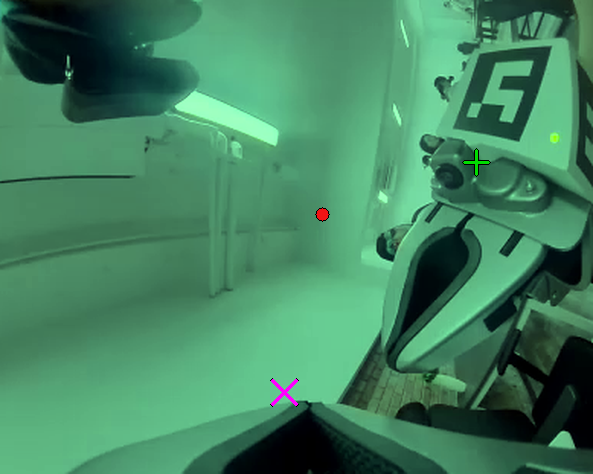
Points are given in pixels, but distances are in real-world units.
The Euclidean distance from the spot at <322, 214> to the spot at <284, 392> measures 8.7 feet.
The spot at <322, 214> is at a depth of 10.8 feet.
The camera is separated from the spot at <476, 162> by 0.4 feet.
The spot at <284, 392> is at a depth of 2.9 feet.
